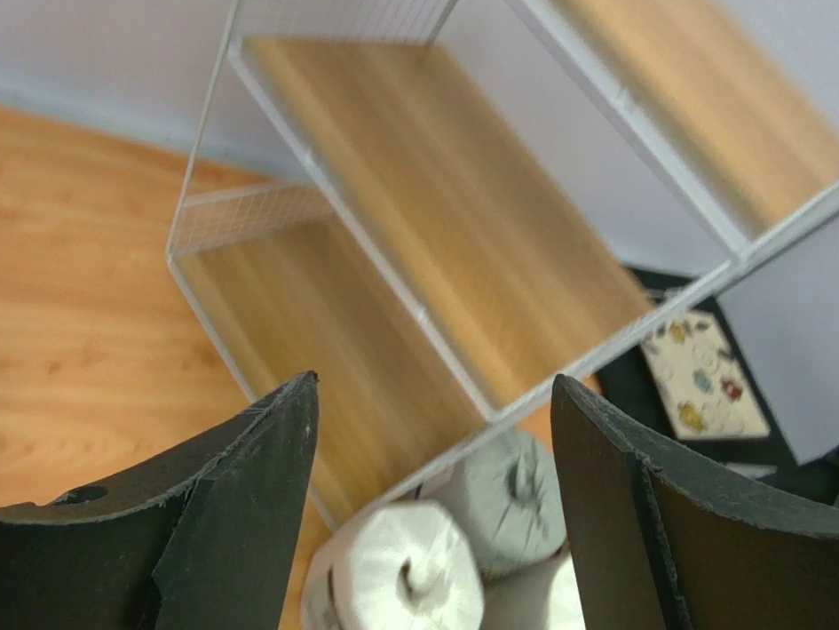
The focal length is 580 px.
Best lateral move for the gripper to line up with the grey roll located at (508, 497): right.
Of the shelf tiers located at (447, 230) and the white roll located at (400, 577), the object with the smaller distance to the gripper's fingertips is the shelf tiers.
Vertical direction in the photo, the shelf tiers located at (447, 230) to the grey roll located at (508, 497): down.
